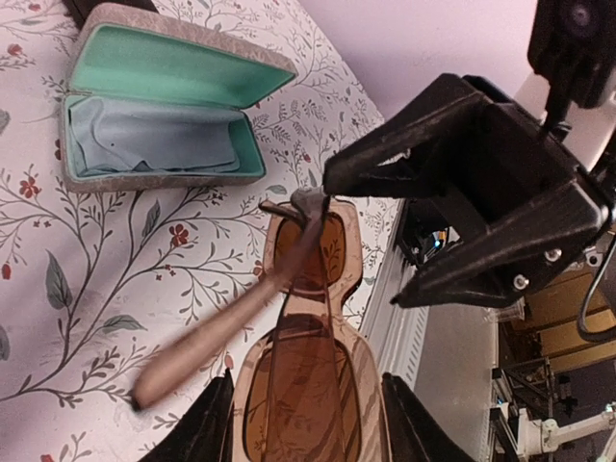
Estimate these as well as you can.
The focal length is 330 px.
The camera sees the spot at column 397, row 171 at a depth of 15.3 centimeters.
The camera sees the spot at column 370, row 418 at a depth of 7.9 centimeters.
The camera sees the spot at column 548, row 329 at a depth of 385.9 centimeters.
